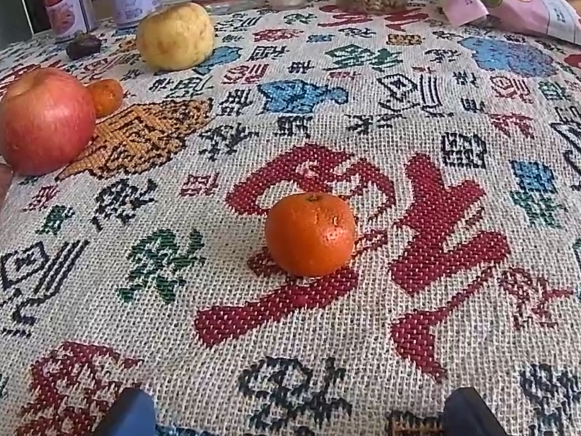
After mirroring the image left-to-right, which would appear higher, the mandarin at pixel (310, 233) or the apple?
The apple.
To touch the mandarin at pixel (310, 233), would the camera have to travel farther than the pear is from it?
No.
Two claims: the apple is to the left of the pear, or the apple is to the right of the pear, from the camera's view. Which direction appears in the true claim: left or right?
Left.
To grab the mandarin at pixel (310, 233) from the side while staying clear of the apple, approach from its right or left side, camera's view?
Right.
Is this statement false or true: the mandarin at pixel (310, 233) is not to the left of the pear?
True.
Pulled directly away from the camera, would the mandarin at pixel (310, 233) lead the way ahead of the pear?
No.
